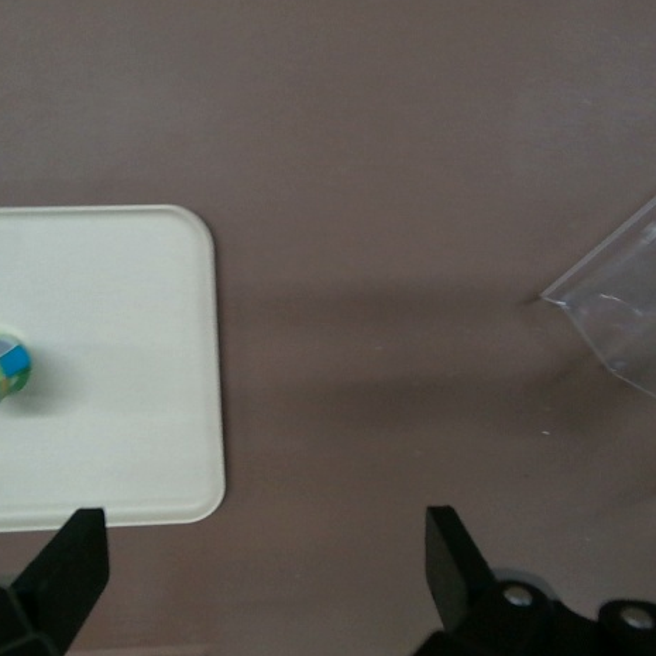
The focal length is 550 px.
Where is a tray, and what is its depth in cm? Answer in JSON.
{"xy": [112, 309], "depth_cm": 43.1}
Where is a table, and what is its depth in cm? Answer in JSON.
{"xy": [383, 267], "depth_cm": 44.1}
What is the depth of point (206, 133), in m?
0.407
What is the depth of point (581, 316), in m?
0.464
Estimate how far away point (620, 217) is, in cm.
44.6
